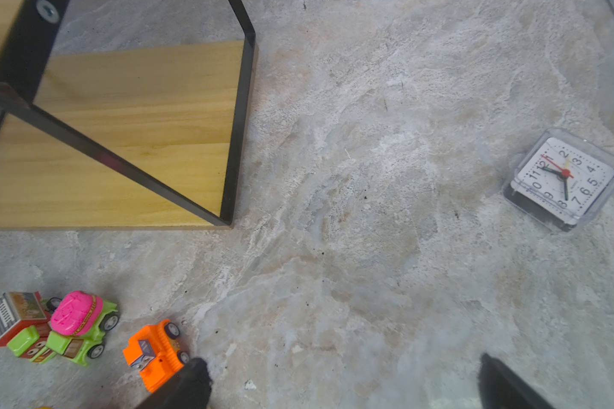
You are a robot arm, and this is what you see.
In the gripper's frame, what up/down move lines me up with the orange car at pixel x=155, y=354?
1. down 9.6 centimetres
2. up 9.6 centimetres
1
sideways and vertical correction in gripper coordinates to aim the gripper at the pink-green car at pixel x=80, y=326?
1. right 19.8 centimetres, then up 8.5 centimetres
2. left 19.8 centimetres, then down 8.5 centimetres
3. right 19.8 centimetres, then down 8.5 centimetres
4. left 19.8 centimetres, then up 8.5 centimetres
2
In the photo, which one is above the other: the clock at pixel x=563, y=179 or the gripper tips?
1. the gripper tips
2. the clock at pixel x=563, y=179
2
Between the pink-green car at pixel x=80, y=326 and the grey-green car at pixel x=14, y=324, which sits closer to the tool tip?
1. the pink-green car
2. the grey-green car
1
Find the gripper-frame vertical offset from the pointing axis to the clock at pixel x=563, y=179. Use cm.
Up 1.1 centimetres
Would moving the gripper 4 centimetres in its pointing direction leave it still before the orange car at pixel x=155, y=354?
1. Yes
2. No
1
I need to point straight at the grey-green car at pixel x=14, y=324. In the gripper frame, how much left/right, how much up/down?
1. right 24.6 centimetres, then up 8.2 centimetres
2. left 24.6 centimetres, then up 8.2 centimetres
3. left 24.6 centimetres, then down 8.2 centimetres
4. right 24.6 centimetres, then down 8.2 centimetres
3
